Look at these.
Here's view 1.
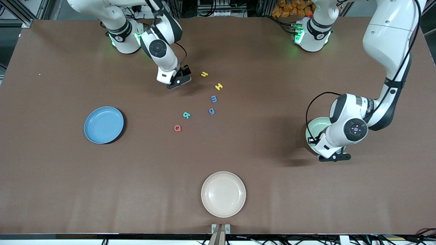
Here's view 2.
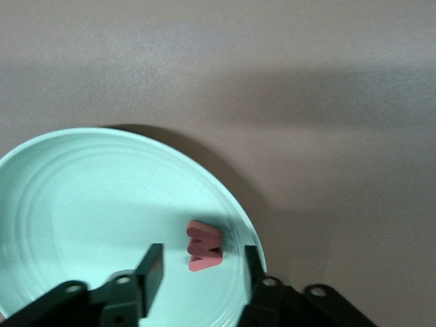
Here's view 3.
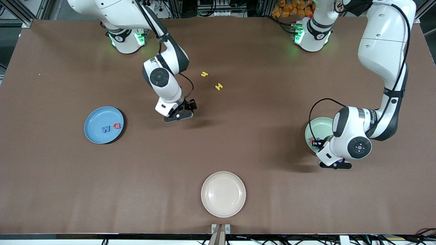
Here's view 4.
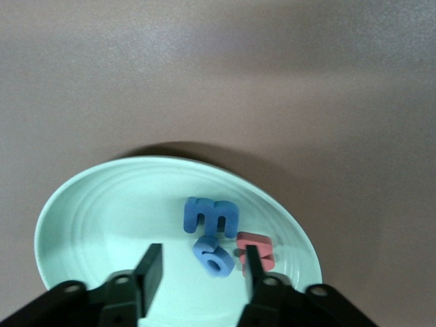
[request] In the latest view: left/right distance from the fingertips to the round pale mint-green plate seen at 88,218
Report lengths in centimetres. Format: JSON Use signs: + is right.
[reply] {"right_cm": -8.6}
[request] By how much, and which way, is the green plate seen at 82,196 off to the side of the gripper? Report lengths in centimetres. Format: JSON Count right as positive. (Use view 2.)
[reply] {"right_cm": -8.7}
